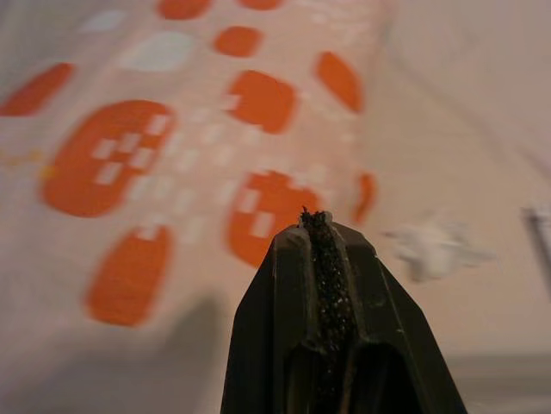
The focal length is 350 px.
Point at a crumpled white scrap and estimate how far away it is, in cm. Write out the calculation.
Pixel: (430, 248)
Endpoints: (429, 217), (448, 272)
Size in the image = sqrt((448 - 429)**2 + (272 - 217)**2) = 58 px
Real size ~ 6.2 cm
Distance from the camera = focal length * real size / size in the image = 350 * 6.2 / 58 = 37.4 cm
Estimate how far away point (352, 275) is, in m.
0.072
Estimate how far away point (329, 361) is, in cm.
6.2
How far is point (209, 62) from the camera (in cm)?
27.3
